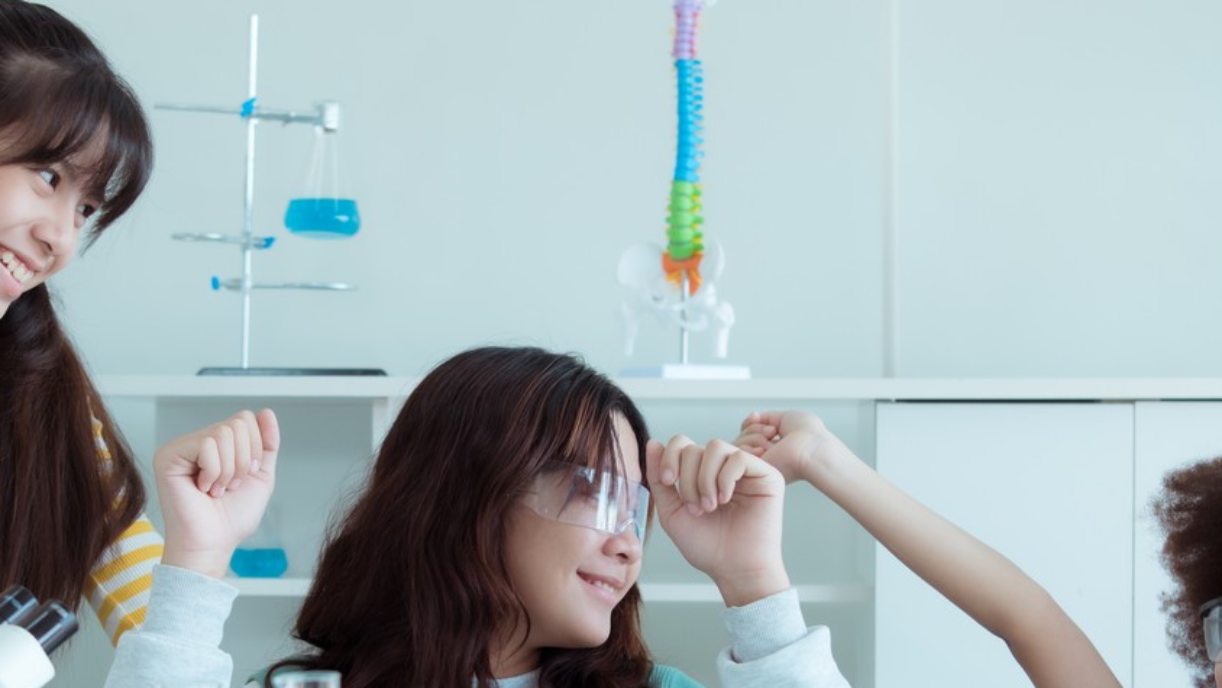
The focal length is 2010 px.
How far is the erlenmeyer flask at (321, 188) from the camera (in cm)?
286.5
